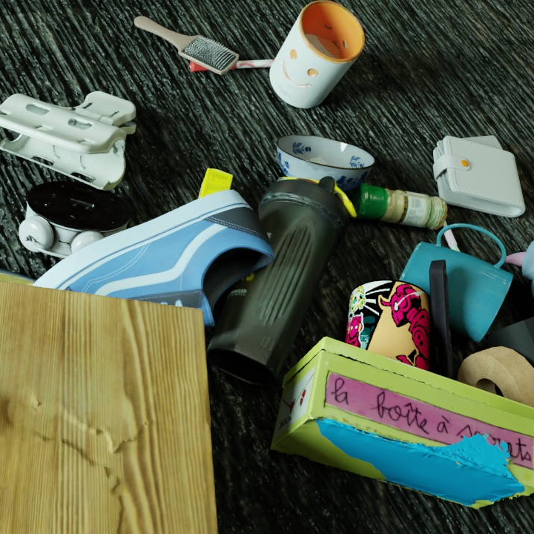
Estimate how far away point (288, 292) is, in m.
0.627
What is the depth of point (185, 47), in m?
0.820
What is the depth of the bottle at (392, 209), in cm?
79.3
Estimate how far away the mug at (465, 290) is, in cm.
72.9
